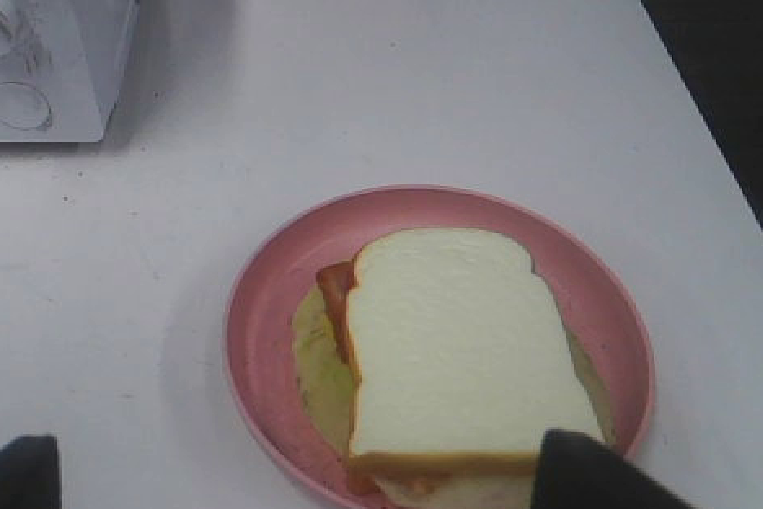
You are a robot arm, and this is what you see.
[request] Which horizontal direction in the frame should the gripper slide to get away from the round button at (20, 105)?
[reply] Right
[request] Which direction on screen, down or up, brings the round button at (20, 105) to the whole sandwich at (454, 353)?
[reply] Down
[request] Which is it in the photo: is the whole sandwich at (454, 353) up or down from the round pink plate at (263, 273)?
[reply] Down
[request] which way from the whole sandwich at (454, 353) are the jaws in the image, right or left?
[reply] Left
